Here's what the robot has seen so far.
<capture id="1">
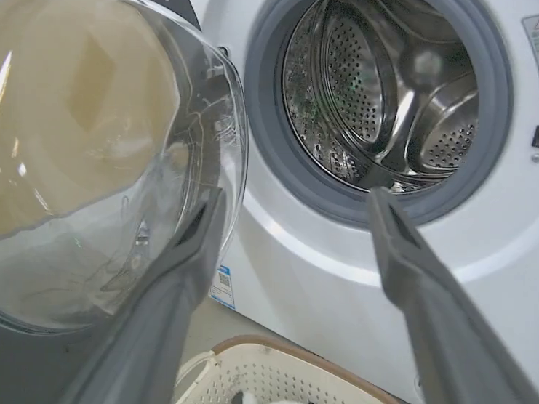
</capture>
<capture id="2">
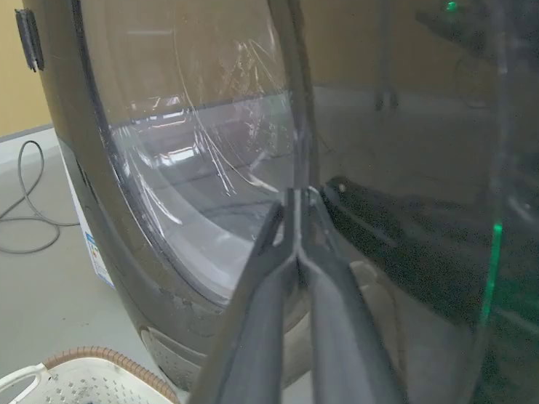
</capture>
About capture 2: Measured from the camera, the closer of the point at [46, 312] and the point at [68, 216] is the point at [46, 312].
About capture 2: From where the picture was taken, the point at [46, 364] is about 42.4 centimetres away.
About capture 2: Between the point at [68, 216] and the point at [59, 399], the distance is 50.5 centimetres.
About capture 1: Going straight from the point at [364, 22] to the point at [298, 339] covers 64.9 centimetres.
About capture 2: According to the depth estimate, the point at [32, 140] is 103.4 centimetres from the camera.
